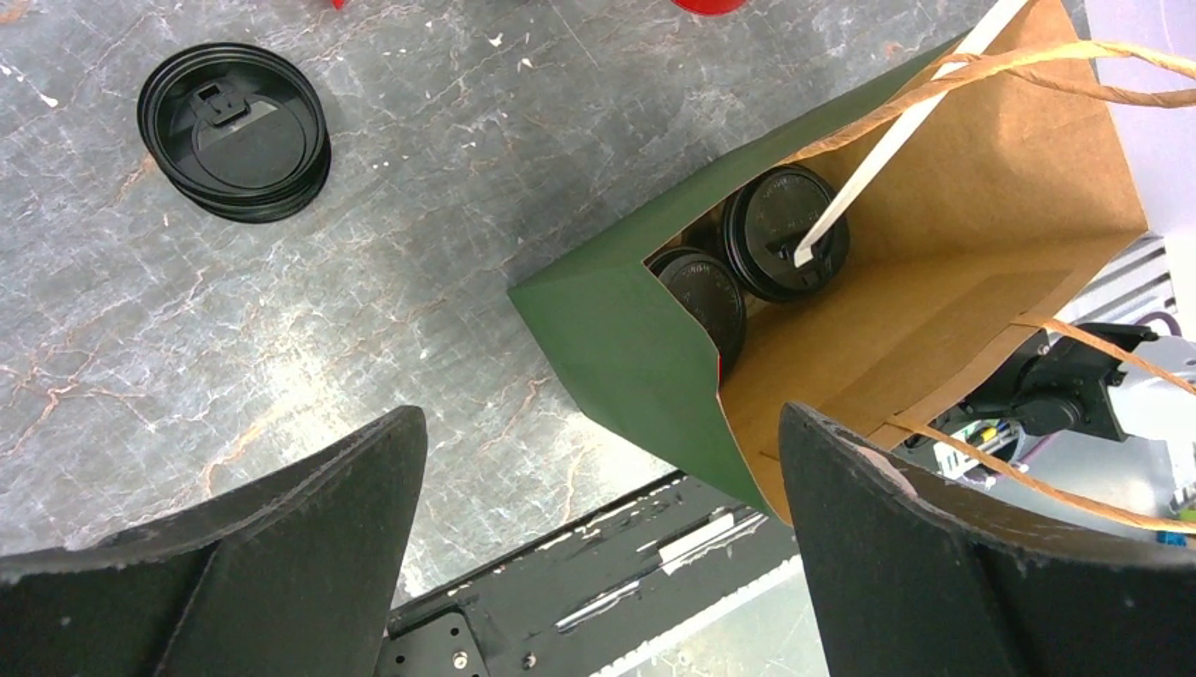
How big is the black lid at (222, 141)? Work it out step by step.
True size ≈ 9.3 cm
Edges: (169, 177), (310, 83)
Size in pixels = √((310 - 169)² + (177 - 83)²) = 169 px
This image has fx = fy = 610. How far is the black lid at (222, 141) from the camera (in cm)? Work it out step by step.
Distance = focal length × true size / size in pixels = 610 × 9.3 / 169 = 33.6 cm
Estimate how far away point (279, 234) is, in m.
0.39
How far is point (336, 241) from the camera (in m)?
0.41
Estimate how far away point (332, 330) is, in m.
0.41
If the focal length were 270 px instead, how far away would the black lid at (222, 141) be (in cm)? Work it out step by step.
Distance = focal length × true size / size in pixels = 270 × 9.3 / 169 = 14.9 cm
